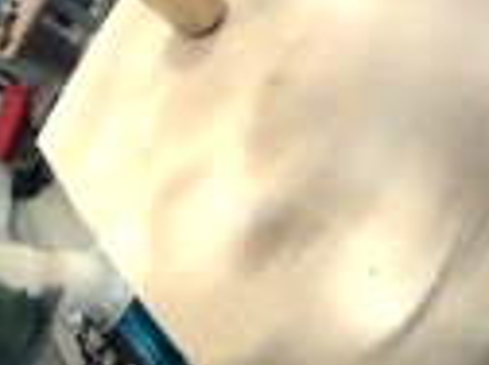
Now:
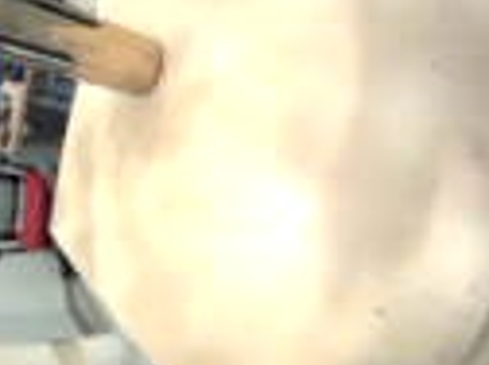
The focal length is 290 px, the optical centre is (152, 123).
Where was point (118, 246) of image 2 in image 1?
[124, 169]
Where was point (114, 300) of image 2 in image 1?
[104, 219]
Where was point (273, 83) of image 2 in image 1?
[326, 69]
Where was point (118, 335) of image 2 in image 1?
[96, 254]
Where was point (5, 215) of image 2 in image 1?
out of view
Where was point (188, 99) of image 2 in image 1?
[241, 57]
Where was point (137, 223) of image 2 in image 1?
[154, 152]
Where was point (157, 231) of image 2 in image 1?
[174, 163]
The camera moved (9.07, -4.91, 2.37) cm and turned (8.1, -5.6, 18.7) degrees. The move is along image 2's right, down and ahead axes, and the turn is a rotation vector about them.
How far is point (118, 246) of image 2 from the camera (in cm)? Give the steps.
Same point in image 1: (124, 169)
Lens distortion: too large to triangulate
Depth ~ 43.5 cm
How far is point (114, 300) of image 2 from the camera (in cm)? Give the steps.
Same point in image 1: (104, 219)
Lens distortion: too large to triangulate
Depth ~ 41.5 cm
